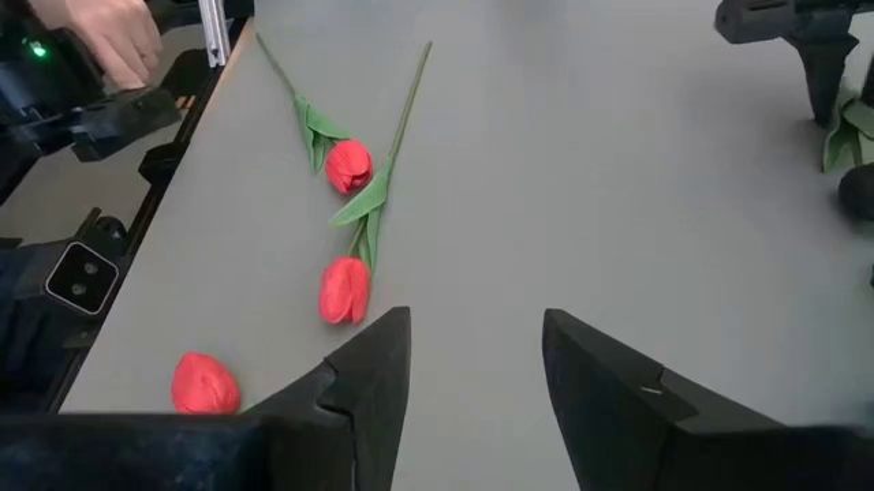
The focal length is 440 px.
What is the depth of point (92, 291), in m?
0.32
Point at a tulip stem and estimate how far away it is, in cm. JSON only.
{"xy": [271, 59], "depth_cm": 49.1}
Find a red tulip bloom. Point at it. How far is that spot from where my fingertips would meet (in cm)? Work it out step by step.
Where the fingertips would meet: at (481, 322), depth ≈ 10.9 cm
Red tulip bloom: at (205, 389), depth ≈ 25.4 cm
Ahead = object depth - fingertip depth = 25.4 - 10.9 = 14.5 cm
Right of the fingertips ≈ -14.6 cm
Down from the fingertips ≈ 6.4 cm
Distance = √(ahead² + right² + down²) = √(14.5² + (-14.6)² + 6.4²) = 21.5 cm
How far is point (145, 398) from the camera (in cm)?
28.5
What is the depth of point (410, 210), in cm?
34.3
